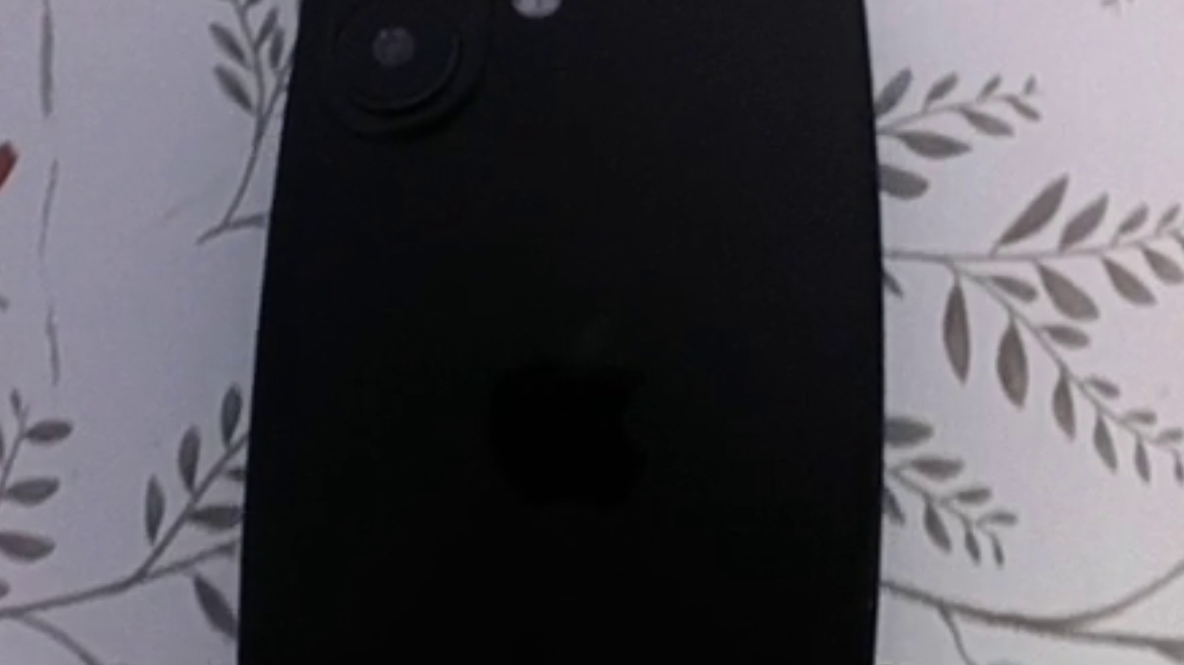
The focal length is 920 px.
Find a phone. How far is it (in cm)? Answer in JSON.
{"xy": [563, 531], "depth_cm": 9.7}
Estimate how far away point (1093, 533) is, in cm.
10.6
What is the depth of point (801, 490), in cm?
9.6
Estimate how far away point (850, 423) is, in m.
0.097
